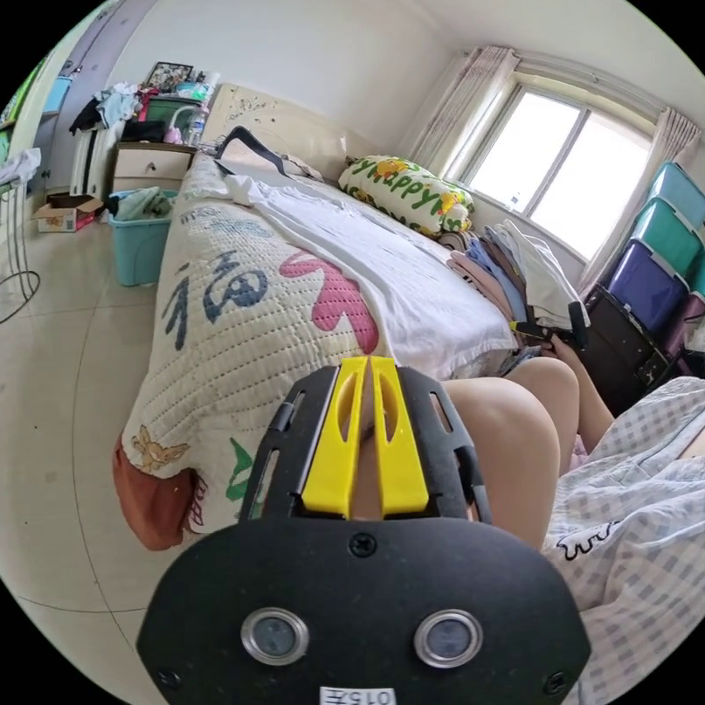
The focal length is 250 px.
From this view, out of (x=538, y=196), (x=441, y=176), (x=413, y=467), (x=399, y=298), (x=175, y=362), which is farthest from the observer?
(x=441, y=176)

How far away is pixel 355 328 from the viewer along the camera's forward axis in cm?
21.4

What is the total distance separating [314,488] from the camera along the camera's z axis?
0.209 ft

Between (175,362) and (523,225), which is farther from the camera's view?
(523,225)

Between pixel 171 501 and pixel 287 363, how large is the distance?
24.8 cm

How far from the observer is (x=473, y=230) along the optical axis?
73.80 inches

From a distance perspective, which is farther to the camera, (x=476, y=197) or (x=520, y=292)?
(x=476, y=197)

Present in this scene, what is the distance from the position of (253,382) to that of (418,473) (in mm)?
139

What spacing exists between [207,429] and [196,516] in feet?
0.568

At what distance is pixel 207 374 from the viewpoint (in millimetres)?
167

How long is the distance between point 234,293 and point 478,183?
287.4 cm

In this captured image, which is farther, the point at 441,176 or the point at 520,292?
the point at 441,176

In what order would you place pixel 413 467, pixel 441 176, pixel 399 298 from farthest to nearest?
pixel 441 176, pixel 399 298, pixel 413 467

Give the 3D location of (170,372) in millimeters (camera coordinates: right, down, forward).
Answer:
(-147, 16, 167)

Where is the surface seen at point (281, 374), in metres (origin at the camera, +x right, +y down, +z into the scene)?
(-0.052, 0.016, 0.175)

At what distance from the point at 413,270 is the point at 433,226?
1.556 m

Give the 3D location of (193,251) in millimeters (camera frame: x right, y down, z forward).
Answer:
(-185, -116, 237)

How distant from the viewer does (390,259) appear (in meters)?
0.429

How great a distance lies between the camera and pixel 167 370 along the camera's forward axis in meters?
0.168

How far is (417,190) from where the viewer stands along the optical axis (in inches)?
63.00

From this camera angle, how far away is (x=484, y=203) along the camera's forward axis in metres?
1.811

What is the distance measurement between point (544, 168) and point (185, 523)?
10.131ft

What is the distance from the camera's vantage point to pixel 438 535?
4.5cm
